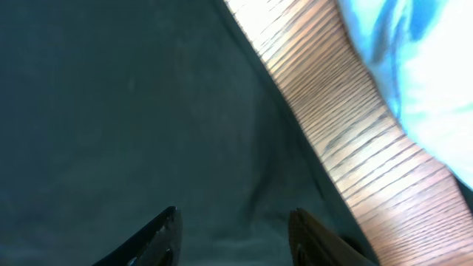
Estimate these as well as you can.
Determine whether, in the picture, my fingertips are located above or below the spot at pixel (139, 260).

Above.

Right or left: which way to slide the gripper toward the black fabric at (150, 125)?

Left.

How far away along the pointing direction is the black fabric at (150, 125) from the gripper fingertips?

13.0 cm.

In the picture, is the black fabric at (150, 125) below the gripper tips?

No.

